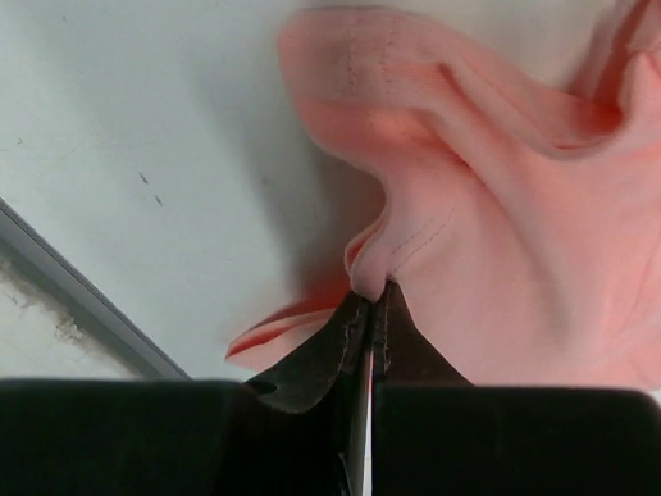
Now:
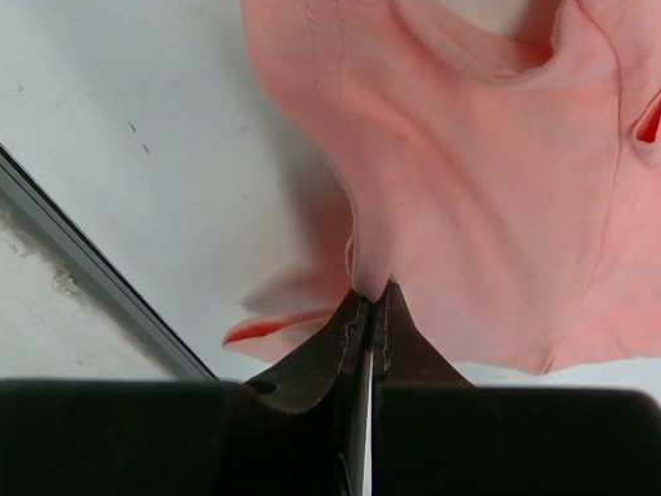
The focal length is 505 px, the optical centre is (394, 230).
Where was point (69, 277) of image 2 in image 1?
[73, 324]
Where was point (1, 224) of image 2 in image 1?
[0, 276]
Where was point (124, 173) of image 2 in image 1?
[134, 224]
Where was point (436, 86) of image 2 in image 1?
[479, 137]
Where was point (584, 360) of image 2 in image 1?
hidden
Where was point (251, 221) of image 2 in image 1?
[270, 268]
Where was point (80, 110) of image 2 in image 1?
[86, 162]
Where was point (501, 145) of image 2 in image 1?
[544, 195]
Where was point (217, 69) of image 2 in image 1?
[239, 120]
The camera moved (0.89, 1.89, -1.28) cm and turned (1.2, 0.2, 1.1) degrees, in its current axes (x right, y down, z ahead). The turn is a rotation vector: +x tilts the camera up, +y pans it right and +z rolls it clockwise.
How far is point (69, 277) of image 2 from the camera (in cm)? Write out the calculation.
Match in image 1: (73, 324)
Lens distortion: small
Without the rotation = (73, 324) rotated by (-1.2, -0.2, -1.1) degrees = (71, 341)
Parallax in y = 341 - 277 = 64 px
Pixels from centre = 341 - 230 = 111 px
Depth = (focal length * move down - pixels from centre * move ahead) / parallax = (505 * 1.89 - 111 * (-1.28)) / 64 = (954.45 - (-142.08)) / 64 = 1096.53 / 64 = 17.1 cm
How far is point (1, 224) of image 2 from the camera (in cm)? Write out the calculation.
Match in image 1: (0, 276)
Lens distortion: small
Without the rotation = (0, 276) rotated by (-1.2, -0.2, -1.1) degrees = (-3, 294)
Parallax in y = 294 - 224 = 70 px
Pixels from centre = 294 - 230 = 64 px
Depth = (focal length * move down - pixels from centre * move ahead) / parallax = (505 * 1.89 - 64 * (-1.28)) / 70 = (954.45 - (-81.92)) / 70 = 1036.37 / 70 = 14.8 cm
